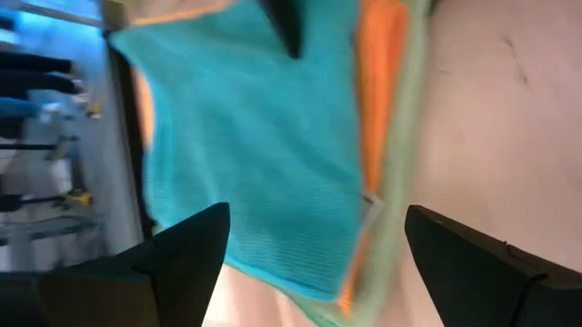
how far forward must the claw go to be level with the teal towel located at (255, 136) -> 7.0 cm in the pointing direction.
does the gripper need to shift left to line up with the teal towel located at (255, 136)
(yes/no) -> yes
